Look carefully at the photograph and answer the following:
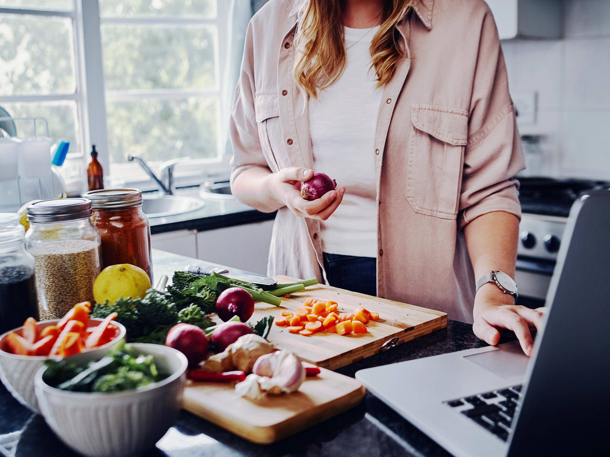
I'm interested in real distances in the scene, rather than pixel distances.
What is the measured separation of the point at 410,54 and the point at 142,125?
384cm

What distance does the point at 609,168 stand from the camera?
2.70m

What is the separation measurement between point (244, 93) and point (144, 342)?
94cm

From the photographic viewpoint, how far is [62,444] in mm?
679

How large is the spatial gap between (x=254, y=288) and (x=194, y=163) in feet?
7.31

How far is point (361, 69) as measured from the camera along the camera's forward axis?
1.45 metres

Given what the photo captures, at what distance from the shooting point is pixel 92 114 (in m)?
2.86

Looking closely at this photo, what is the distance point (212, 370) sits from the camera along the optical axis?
818 mm

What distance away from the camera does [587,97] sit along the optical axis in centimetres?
273

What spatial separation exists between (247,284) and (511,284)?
1.69 feet

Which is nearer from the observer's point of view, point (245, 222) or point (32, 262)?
point (32, 262)

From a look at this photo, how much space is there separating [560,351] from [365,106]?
989mm

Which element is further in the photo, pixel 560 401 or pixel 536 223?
pixel 536 223

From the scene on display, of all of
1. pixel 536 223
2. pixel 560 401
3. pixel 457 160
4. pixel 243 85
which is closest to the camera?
pixel 560 401

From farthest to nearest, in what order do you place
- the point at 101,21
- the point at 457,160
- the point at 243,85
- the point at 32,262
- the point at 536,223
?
the point at 101,21
the point at 536,223
the point at 243,85
the point at 457,160
the point at 32,262

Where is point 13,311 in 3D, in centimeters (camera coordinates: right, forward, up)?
(-43, 89, -12)

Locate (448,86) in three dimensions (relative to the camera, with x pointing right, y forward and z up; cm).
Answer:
(33, 137, 33)

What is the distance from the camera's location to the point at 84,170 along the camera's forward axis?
2.73 metres

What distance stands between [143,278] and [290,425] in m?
0.46

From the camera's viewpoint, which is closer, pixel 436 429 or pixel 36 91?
pixel 436 429

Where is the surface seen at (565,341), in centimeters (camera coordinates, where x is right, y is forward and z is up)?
(24, 55, -10)

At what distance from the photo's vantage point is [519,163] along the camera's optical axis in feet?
4.39

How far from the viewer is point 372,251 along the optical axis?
1.48m
